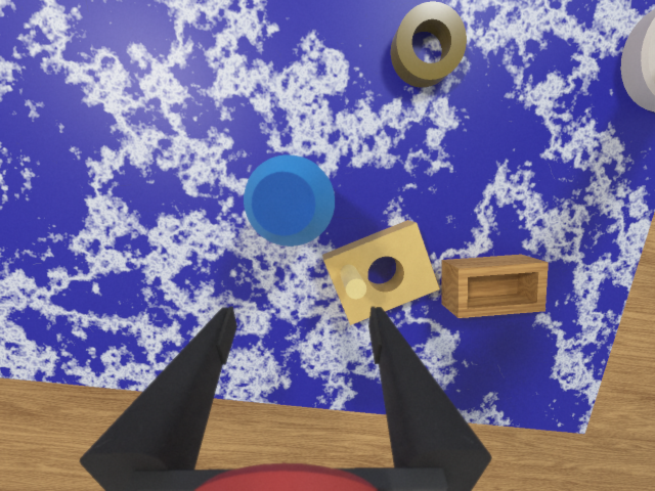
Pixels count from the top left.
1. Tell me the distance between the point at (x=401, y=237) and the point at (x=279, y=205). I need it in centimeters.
14.8
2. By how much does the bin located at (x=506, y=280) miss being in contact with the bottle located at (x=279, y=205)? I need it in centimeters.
12.2
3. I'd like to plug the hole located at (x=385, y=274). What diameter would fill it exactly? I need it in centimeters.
3.2
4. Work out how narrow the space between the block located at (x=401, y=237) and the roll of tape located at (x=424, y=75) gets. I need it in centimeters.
11.5
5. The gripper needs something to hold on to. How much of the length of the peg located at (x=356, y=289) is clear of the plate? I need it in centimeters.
4.6
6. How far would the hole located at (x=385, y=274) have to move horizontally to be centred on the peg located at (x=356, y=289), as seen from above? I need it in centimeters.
3.3
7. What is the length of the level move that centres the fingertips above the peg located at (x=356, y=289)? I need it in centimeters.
3.7
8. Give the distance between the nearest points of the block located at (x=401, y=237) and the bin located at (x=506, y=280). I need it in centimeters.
1.2
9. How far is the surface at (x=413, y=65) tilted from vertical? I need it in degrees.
89
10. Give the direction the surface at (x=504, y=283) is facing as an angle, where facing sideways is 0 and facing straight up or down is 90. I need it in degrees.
90
